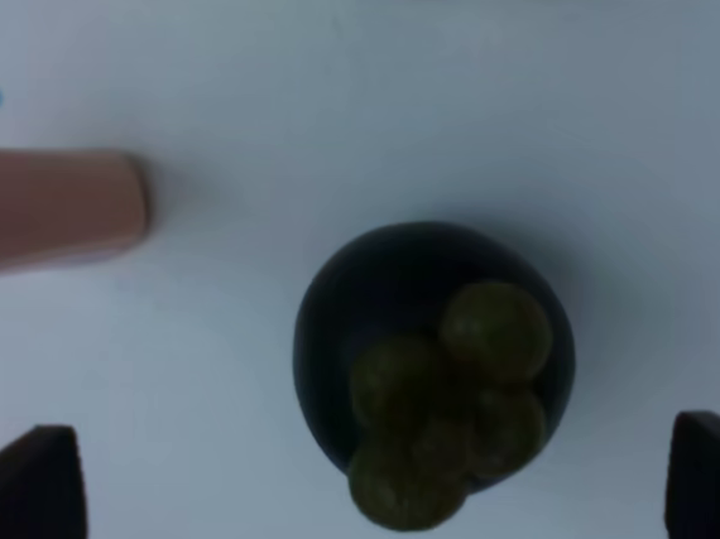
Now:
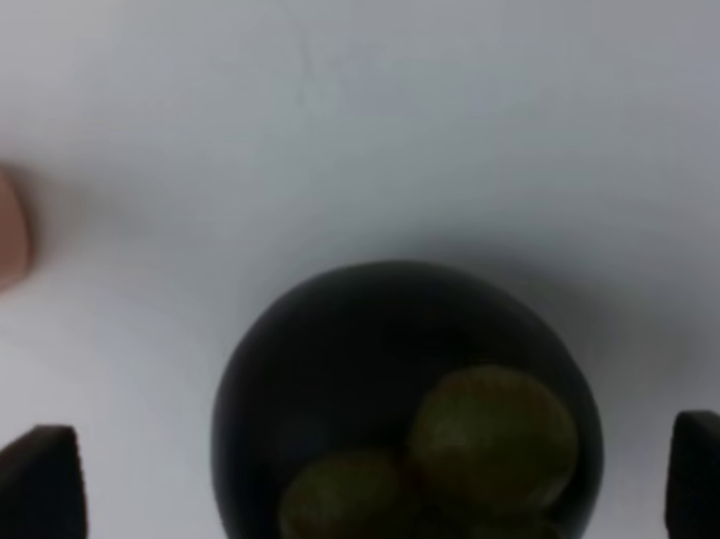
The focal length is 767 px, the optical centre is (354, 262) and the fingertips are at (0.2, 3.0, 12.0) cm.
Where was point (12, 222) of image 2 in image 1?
[137, 195]
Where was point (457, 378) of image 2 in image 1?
[471, 287]
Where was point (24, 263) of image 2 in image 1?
[142, 228]
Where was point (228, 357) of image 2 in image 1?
[305, 291]
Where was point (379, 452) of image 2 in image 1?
[418, 338]
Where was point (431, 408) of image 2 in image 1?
[453, 306]
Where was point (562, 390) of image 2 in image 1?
[545, 305]
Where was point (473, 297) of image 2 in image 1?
[476, 242]
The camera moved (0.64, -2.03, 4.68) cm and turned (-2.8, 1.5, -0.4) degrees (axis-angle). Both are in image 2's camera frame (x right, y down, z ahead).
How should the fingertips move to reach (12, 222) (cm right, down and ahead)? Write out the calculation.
In image 1: (137, 195)
Lens distortion: small
Corrected for the turn = (137, 195) rotated by (2.8, -1.5, 0.4) degrees = (114, 155)
Disparity in x = 114 − 12 = 102 px
Pixels from centre = 114 − 354 = -240 px
Depth = (focal length × move right − pixels from centre × move ahead) ÷ disparity = (767 × 0.64 − (-240) × 4.68) ÷ 102 = (490.88 − (-1123.2)) ÷ 102 = 1614.08 ÷ 102 = 15.8 cm
Right of the camera = (x − centre x) × depth ÷ focal length = (12 − 354) × 15.8 ÷ 767 = -7.0 cm
Down from the camera = (y − centre y) × depth ÷ focal length = (222 − 262) × 15.8 ÷ 767 = -0.8 cm
From the fingertips = (right, down, depth) − fingertips = (-7.0, -0.8, 15.8) − (0.2, 3.0, 12.0) = (-7.2, -3.8, 3.8) cm
Is that point where the fingertips would close? no
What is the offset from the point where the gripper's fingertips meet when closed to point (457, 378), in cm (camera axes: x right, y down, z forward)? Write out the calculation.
In image 1: (471, 287)
Lens distortion: small
Corrected for the turn = (471, 287) rotated by (2.8, -1.5, 0.4) degrees = (450, 250)
Disparity in y = 250 − 378 = -128 px
Pixels from centre = 250 − 262 = -12 px
Depth = (focal length × move down − pixels from centre × move ahead) ÷ disparity = (767 × (-2.03) − (-12) × 4.68) ÷ (-128) = (-1557.01 − (-56.16)) ÷ (-128) = -1500.85 ÷ (-128) = 11.7 cm
Right of the camera = (x − centre x) × depth ÷ focal length = (457 − 354) × 11.7 ÷ 767 = 1.6 cm
Down from the camera = (y − centre y) × depth ÷ focal length = (378 − 262) × 11.7 ÷ 767 = 1.8 cm
From the fingertips = (right, down, depth) − fingertips = (1.6, 1.8, 11.7) − (0.2, 3.0, 12.0) = (1.4, -1.2, -0.3) cm
Is that point where the fingertips would close? maybe
